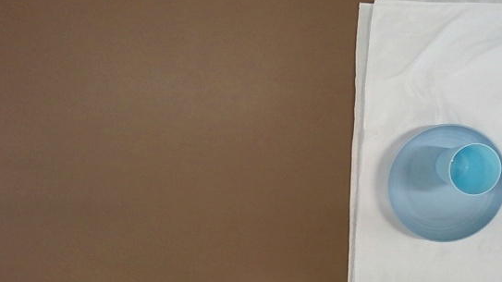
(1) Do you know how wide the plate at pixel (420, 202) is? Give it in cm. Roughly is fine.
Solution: ~19 cm
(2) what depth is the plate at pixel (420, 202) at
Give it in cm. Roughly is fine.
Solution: ~61 cm
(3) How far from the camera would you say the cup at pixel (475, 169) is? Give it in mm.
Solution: ~568 mm
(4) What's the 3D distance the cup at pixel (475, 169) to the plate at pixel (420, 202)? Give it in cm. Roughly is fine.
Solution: ~10 cm
